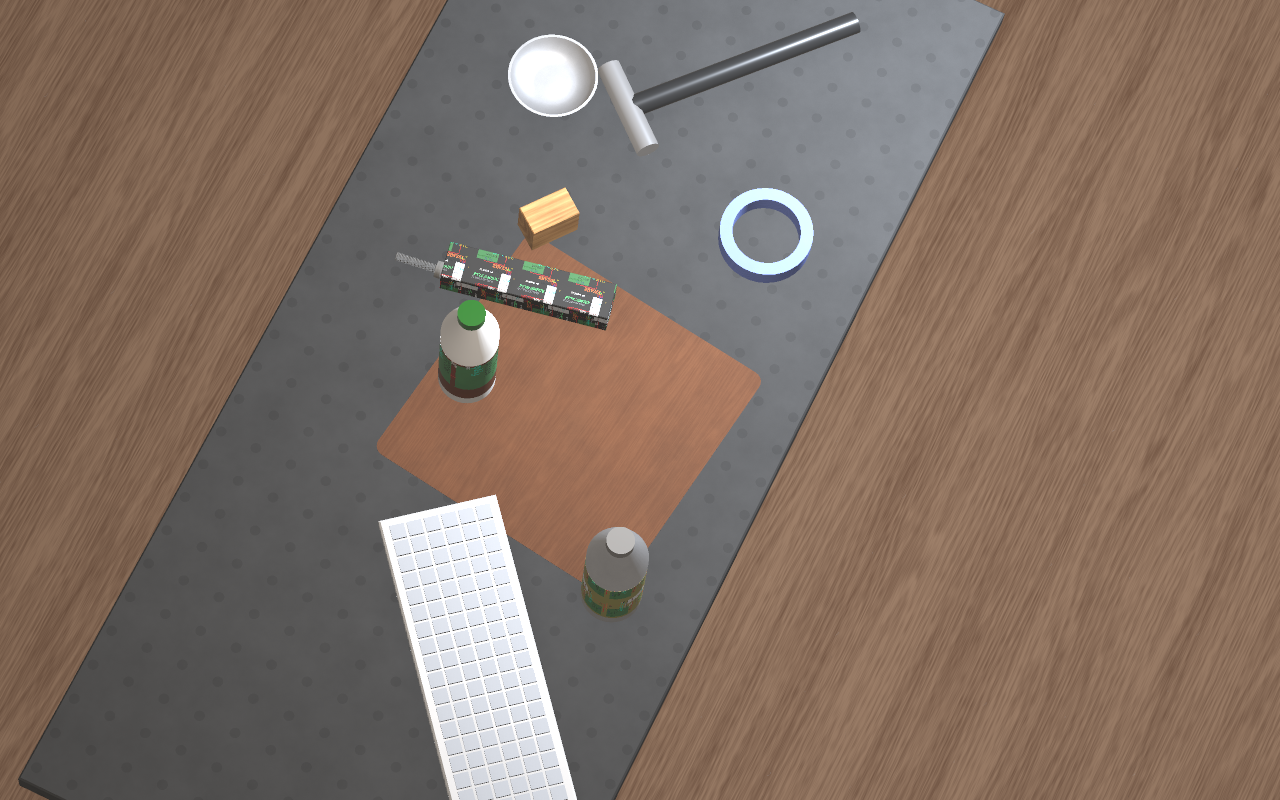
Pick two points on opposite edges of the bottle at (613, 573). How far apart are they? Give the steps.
Actual size: about 6.3 cm
Endpoints: (584, 569), (644, 579)
Apparent size = sqrt((644 - 584)^2 + (579 - 569)^2) = 61 px
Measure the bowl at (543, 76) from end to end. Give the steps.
Actual size: about 9.9 cm
Endpoints: (508, 76), (597, 76)
Apparent size = 597 - 508 = 89 px
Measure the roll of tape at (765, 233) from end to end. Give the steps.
Actual size: about 10.9 cm
Endpoints: (752, 280), (778, 190)
Apparent size = sqrt((778 - 752)^2 + (280 - 190)^2) = 94 px
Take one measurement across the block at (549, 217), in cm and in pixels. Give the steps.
Actual size: about 6.6 cm
Endpoints: (521, 231), (575, 206)
Apparent size = sqrt((575 - 521)^2 + (231 - 206)^2) = 60 px
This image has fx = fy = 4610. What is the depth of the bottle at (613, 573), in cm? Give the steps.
Depth = focal length * actual size / apparent size = 4610 * 6.3 / 61 = 476.1 cm
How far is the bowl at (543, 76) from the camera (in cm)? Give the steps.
Depth = focal length * actual size / apparent size = 4610 * 9.9 / 89 = 512.8 cm
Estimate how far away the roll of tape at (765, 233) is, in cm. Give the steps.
Depth = focal length * actual size / apparent size = 4610 * 10.9 / 94 = 534.6 cm
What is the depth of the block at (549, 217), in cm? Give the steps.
Depth = focal length * actual size / apparent size = 4610 * 6.6 / 60 = 507.1 cm
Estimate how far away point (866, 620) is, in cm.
581.7
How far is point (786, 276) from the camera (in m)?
5.087
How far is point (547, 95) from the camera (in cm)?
514.9
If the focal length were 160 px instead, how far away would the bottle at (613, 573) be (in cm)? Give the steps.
Depth = focal length * actual size / apparent size = 160 * 6.3 / 61 = 16.5 cm
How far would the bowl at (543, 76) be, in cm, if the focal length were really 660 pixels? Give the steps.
Depth = focal length * actual size / apparent size = 660 * 9.9 / 89 = 73.4 cm
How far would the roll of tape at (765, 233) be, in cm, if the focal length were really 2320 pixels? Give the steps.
Depth = focal length * actual size / apparent size = 2320 * 10.9 / 94 = 269.0 cm
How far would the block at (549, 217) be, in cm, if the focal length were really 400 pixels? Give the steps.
Depth = focal length * actual size / apparent size = 400 * 6.6 / 60 = 44.0 cm
